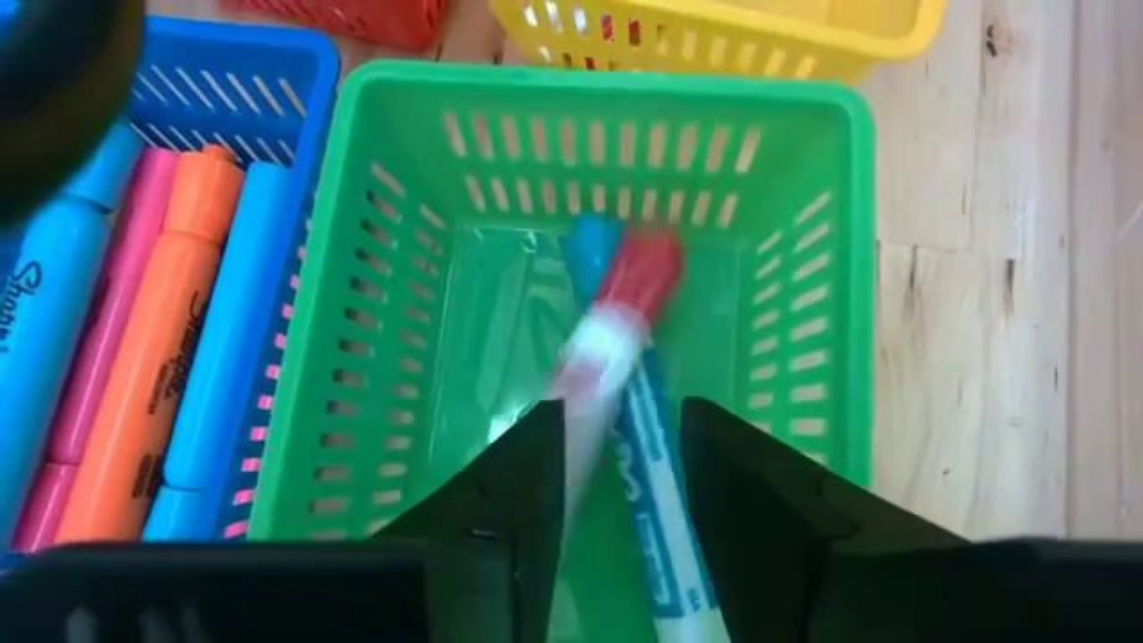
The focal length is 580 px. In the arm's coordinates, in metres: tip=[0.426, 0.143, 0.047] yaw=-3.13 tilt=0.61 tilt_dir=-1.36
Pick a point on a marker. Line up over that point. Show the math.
Marker: at (617, 340)
Where the gripper would land: (636, 438)
Error right in the picture: about -0.004 m
Error up in the picture: about 0.023 m
Picture right, in the arm's axes = (cos(yaw), sin(yaw)) = (cos(-3.13), sin(-3.13)) = (-1.000, -0.012)
Picture up, in the arm's axes = (-sin(yaw), cos(yaw)) = (0.012, -1.000)
Move = error right * picture right + error up * picture up = -0.004 * (-1.000, -0.012) + 0.023 * (0.012, -1.000) = (0.004, -0.023) m
Target = tip + move = (0.426, 0.143) + (0.004, -0.023) = (0.430, 0.120) m
Length of the move = sqrt(0.004^2 + (-0.023)^2) = 0.023 m
Lined up already (within 0.02 m)? 0.023 >= 0.02, so no
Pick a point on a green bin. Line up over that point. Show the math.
Green bin: at (367, 304)
Where the gripper would land: (636, 438)
Error right in the picture: about -0.061 m
Error up in the picture: about 0.030 m
Picture right, in the arm's axes = (cos(yaw), sin(yaw)) = (cos(-3.13), sin(-3.13)) = (-1.000, -0.012)
Picture up, in the arm's axes = (-sin(yaw), cos(yaw)) = (0.012, -1.000)
Move = error right * picture right + error up * picture up = -0.061 * (-1.000, -0.012) + 0.030 * (0.012, -1.000) = (0.061, -0.029) m
Target = tip + move = (0.426, 0.143) + (0.061, -0.029) = (0.487, 0.114) m
Length of the move = sqrt(0.061^2 + (-0.029)^2) = 0.068 m
Lined up already (within 0.02 m)? 0.068 >= 0.02, so no
